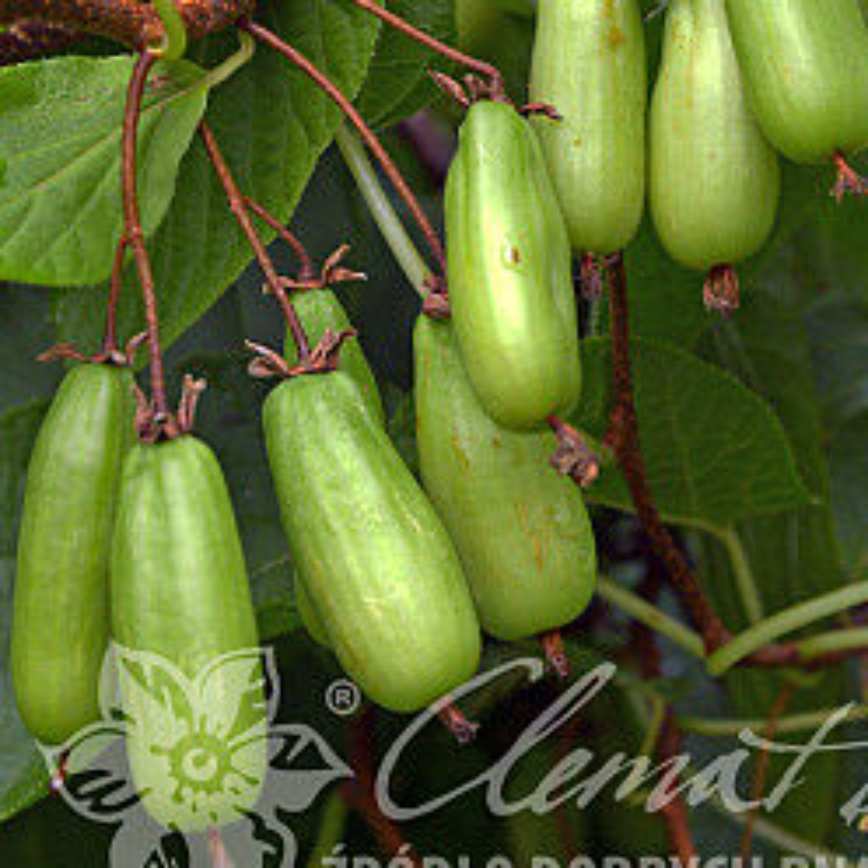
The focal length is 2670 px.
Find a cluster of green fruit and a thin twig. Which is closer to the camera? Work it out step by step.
Cluster of green fruit: pixel (785, 50), depth ~ 26.8 cm
Thin twig: pixel (638, 474), depth ~ 32.9 cm
Compare the depths: 26.8 < 32.9
Answer: cluster of green fruit
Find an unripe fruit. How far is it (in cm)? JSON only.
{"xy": [187, 638], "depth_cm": 25.5}
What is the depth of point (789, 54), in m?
0.268
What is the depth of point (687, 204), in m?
0.277
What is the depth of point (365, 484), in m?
0.262
